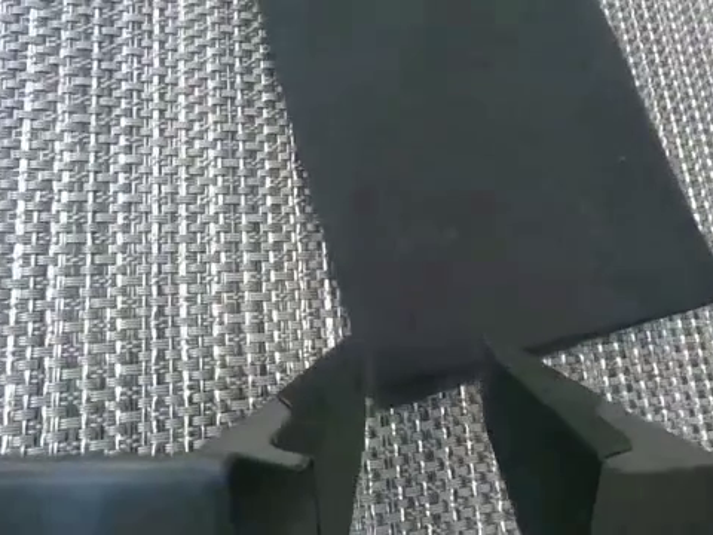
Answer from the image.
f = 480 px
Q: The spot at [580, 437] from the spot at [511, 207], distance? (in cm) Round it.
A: About 9 centimetres
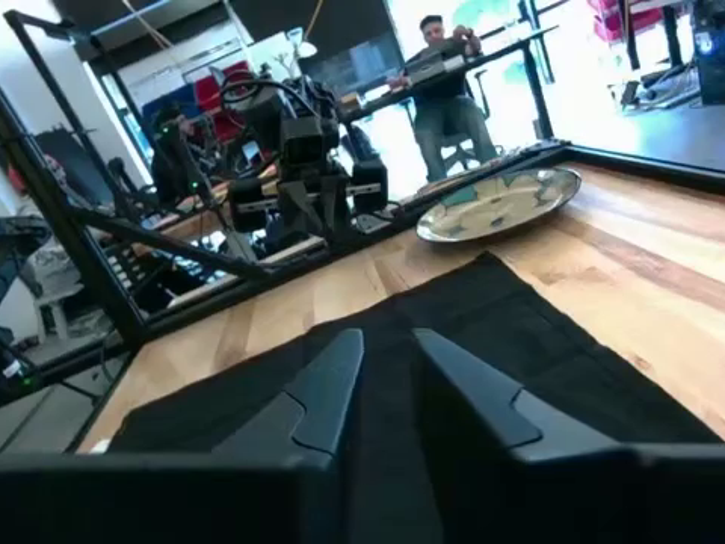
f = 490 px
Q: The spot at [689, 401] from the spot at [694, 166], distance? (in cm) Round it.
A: About 35 centimetres
